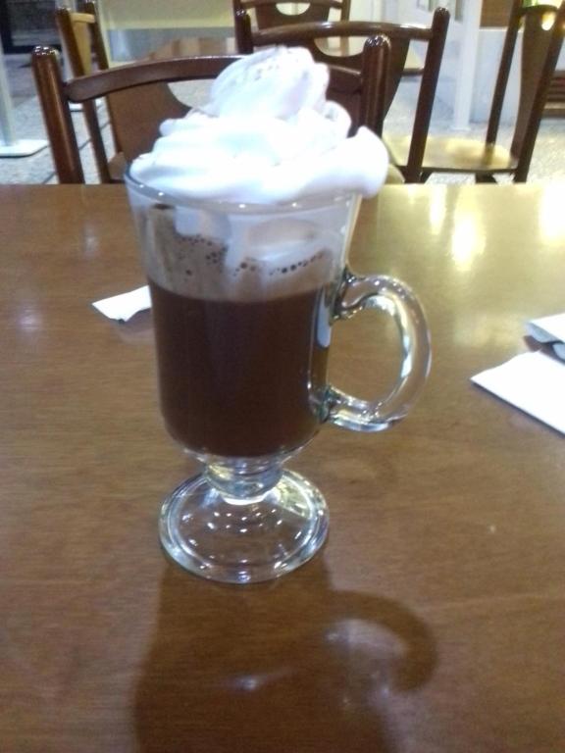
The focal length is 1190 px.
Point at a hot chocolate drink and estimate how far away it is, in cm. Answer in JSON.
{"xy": [259, 306], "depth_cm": 39.1}
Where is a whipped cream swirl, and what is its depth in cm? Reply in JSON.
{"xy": [264, 137], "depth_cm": 38.7}
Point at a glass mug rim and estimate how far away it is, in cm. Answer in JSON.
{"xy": [241, 204], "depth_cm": 36.5}
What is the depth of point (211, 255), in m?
0.38
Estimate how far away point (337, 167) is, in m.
0.37
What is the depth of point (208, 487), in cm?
45.8
